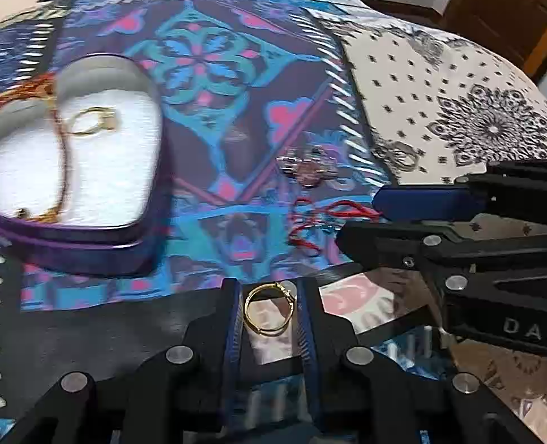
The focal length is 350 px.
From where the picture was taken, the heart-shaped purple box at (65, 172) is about 0.114 m away.
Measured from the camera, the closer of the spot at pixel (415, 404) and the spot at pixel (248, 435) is the spot at pixel (415, 404).
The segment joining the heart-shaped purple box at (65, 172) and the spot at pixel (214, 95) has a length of 0.096 m.
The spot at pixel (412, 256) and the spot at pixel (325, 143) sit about 0.095 m from each other.
